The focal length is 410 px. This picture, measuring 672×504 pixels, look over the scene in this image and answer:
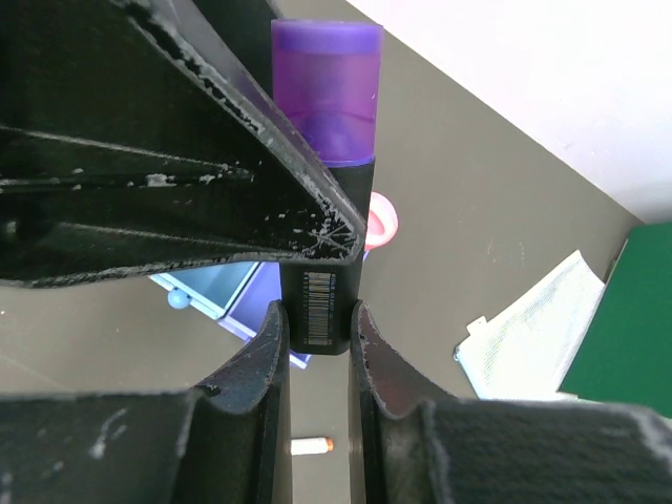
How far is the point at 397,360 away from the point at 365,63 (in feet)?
0.223

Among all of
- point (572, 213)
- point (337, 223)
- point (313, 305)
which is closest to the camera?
point (337, 223)

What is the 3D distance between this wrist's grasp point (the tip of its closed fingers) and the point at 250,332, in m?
0.185

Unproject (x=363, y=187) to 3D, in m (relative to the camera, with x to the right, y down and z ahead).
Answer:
(0.007, -0.018, 0.111)

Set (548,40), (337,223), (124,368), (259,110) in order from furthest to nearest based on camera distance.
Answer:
(548,40)
(124,368)
(337,223)
(259,110)

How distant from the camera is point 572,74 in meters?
0.458

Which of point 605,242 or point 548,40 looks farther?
point 605,242

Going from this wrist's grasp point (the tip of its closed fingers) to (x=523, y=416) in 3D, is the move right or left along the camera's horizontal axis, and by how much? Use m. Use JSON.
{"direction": "right", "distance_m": 0.019}

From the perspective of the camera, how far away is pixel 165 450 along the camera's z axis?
0.103 feet

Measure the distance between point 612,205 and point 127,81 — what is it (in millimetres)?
672

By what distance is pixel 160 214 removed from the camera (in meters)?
0.087

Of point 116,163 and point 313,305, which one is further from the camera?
point 313,305

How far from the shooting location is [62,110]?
0.069m

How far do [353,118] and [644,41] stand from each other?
454mm

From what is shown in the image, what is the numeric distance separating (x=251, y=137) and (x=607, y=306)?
22.11 inches

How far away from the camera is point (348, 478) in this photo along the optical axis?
39.0 cm

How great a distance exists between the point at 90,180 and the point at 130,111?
1.5 cm

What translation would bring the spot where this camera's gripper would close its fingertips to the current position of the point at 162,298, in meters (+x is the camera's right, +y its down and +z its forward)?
(-0.154, 0.019, 0.224)

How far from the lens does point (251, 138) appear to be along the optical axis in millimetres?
77

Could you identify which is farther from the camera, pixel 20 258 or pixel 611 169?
pixel 611 169

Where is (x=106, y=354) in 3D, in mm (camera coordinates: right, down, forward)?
(-196, 85, 349)

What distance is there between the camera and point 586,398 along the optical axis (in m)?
0.436

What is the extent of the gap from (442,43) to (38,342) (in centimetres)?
53.1

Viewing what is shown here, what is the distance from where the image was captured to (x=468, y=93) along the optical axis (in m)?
0.542

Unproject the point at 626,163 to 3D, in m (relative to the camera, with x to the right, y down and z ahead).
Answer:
(0.375, -0.119, 0.525)

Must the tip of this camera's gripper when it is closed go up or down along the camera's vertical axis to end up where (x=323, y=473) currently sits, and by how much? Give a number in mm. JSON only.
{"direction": "down", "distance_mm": 185}

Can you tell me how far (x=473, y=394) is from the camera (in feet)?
1.481
